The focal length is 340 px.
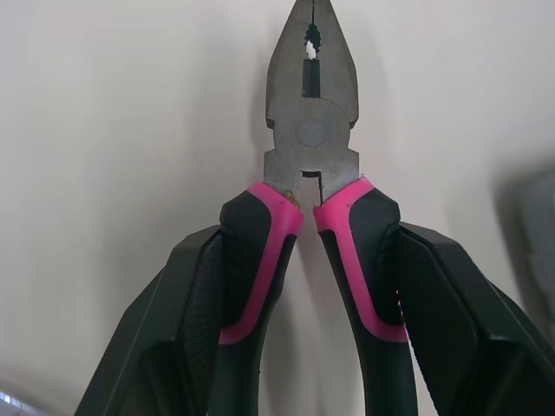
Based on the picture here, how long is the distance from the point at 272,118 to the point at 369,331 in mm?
65

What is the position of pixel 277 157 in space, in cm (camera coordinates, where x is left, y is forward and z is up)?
(0.1, 9.9, 1.4)

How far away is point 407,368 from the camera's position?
7.9cm

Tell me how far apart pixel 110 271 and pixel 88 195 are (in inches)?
1.05

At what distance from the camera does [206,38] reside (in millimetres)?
122

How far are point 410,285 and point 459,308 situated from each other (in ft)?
0.06

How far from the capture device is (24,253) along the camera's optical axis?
0.357ft

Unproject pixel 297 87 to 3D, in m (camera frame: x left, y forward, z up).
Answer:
(-0.005, 0.105, 0.037)

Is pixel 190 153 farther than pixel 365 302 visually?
Yes

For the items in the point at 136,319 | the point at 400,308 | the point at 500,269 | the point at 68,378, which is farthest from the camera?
the point at 500,269

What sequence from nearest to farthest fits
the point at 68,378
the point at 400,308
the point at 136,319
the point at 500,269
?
the point at 136,319, the point at 400,308, the point at 68,378, the point at 500,269

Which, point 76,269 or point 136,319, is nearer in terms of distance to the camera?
point 136,319

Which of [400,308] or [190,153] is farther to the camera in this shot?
[190,153]

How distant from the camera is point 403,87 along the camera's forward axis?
0.415 ft

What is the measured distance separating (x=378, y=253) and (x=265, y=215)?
0.098 feet

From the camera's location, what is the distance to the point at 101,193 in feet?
0.37

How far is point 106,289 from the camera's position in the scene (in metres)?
0.11

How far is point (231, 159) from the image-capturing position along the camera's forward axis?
116 mm

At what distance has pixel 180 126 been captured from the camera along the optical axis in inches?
4.65

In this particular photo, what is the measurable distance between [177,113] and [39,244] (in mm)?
63

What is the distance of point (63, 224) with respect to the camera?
0.366 ft

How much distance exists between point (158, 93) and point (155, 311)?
0.09 m

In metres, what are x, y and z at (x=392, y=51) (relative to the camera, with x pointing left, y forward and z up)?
(-0.042, 0.126, 0.058)
